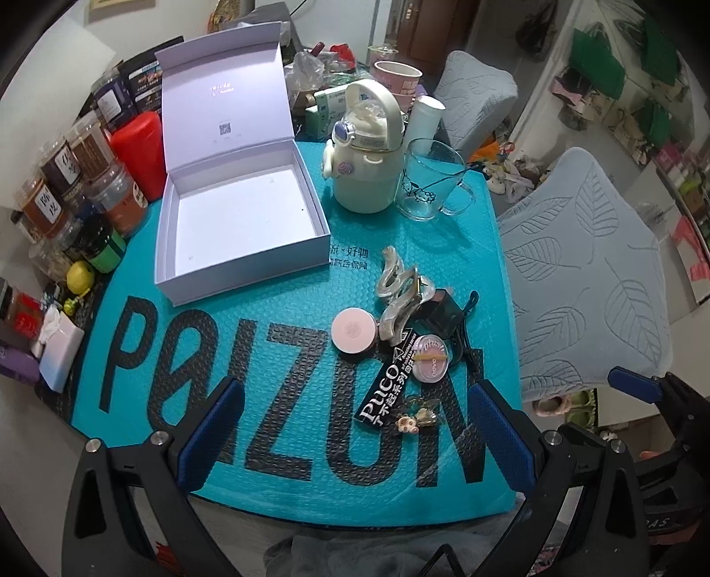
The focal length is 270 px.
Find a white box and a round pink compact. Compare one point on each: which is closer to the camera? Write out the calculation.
White box: at (242, 217), depth ≈ 37.4 cm
Round pink compact: at (353, 329), depth ≈ 29.2 cm
Depths: 29.2 < 37.4
Answer: round pink compact
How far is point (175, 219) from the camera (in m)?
0.352
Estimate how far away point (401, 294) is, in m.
0.305
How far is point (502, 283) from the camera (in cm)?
37.4
